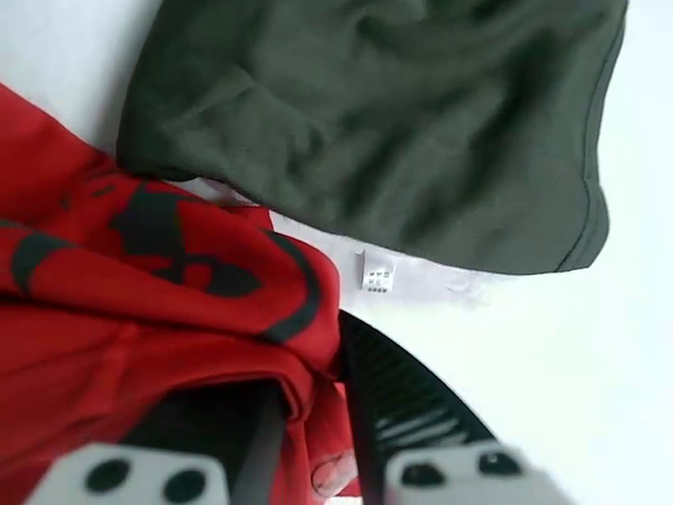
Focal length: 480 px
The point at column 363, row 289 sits twenty-one centimetres from the camera.
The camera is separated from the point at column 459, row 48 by eighteen centimetres.
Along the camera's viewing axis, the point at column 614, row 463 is twenty-three centimetres out.
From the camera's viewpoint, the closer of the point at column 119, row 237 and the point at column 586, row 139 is the point at column 119, row 237.
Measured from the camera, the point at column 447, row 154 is seventeen centimetres away.
